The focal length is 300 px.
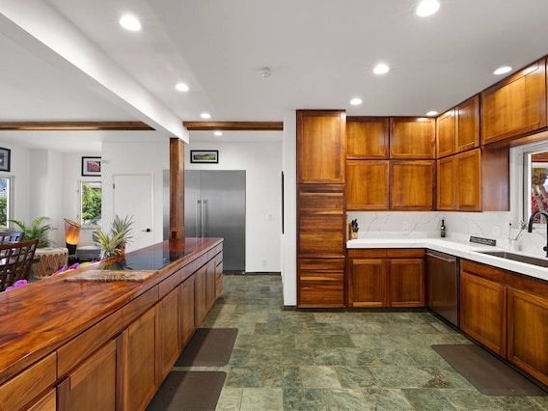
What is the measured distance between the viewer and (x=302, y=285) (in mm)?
3796

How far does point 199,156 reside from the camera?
232 inches

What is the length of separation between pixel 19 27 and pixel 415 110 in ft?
12.8

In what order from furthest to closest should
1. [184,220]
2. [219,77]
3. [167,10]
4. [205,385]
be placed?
[184,220] > [219,77] > [205,385] > [167,10]

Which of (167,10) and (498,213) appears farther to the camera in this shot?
(498,213)

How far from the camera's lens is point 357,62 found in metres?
2.56

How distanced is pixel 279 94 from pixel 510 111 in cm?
228

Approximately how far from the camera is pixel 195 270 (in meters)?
3.00

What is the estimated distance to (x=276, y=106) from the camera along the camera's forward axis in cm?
373

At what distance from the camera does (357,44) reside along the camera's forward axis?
2.28 m

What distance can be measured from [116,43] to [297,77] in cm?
156

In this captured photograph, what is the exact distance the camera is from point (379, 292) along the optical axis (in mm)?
3751

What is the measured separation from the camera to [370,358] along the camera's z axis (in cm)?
265

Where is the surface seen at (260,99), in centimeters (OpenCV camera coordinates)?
(-16, -125, 351)

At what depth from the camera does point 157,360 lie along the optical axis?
1987mm

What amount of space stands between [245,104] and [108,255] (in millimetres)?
2282

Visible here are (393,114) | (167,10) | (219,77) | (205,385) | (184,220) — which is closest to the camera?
(167,10)

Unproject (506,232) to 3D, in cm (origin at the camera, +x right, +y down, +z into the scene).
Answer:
(261, 31, 327)

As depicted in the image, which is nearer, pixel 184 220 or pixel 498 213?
pixel 498 213

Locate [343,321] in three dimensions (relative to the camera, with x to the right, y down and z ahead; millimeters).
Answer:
(830, 1378, 3489)

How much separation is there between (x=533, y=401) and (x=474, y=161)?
231 cm

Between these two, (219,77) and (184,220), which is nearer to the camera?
(219,77)

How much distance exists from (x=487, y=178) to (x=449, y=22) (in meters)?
1.96
